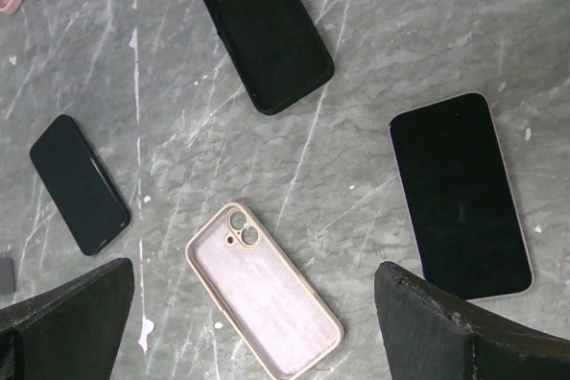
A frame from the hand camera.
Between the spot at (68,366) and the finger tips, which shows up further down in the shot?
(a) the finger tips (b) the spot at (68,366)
b

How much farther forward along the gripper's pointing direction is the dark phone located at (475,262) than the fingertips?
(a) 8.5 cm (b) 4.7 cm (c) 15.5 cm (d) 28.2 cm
a

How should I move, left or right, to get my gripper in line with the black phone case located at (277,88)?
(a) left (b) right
b

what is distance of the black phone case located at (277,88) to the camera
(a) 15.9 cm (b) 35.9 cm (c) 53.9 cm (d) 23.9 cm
b

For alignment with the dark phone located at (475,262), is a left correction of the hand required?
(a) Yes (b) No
b

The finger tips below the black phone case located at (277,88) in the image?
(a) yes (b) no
a

